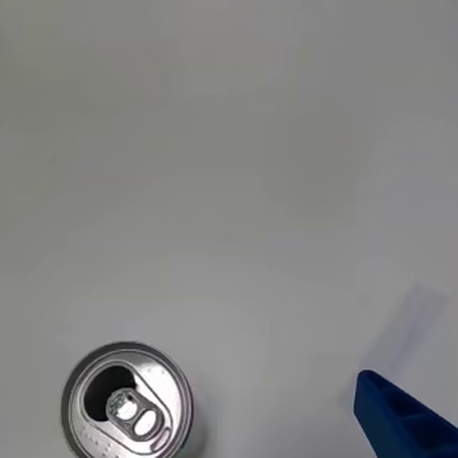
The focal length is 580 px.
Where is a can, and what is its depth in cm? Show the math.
Position in the image: (118, 408)
Edges: (62, 410), (193, 410)
Apparent size = 193 - 62 = 131 px
Actual size ≈ 5.2 cm
Depth = focal length × actual size / apparent size = 580 × 5.2 / 131 = 23.0 cm
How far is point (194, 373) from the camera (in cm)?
33.1
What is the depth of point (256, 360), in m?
0.328
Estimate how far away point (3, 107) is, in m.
0.423
